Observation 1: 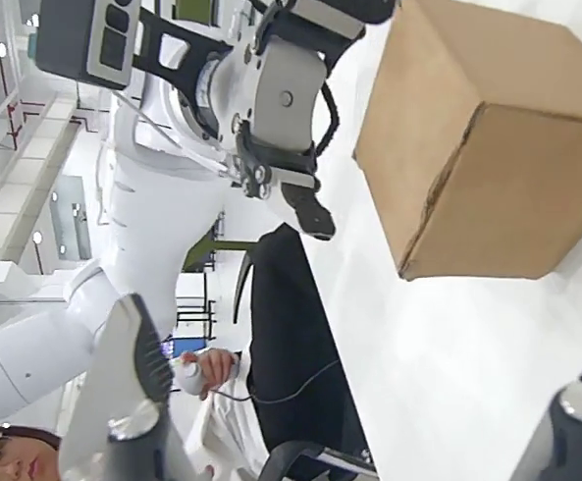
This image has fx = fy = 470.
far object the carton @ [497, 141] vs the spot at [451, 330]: The spot at [451, 330].
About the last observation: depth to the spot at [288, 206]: 24.3 cm.
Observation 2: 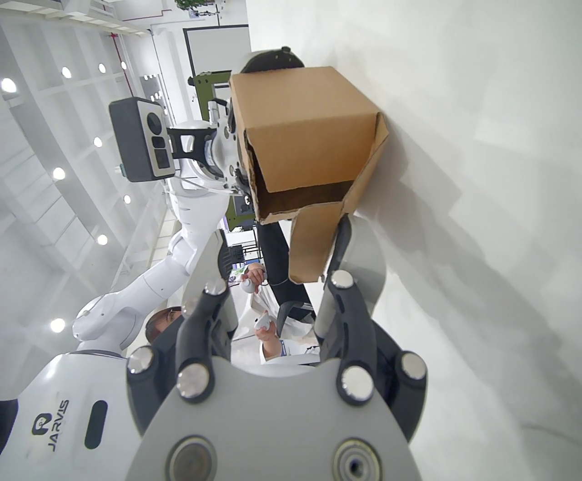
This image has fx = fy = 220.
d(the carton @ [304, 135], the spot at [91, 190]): 594.8 cm.
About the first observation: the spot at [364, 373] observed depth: 47.1 cm.
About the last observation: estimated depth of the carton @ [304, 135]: 11.9 cm.
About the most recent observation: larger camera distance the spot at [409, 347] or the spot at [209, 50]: The spot at [209, 50].
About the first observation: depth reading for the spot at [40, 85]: 689.3 cm.
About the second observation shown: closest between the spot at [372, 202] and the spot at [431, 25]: The spot at [431, 25].
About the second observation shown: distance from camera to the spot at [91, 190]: 436.5 cm.
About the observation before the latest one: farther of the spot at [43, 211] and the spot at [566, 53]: The spot at [43, 211].
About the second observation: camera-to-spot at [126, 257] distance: 492.5 cm.
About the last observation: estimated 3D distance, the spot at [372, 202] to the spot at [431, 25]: 9.9 cm.
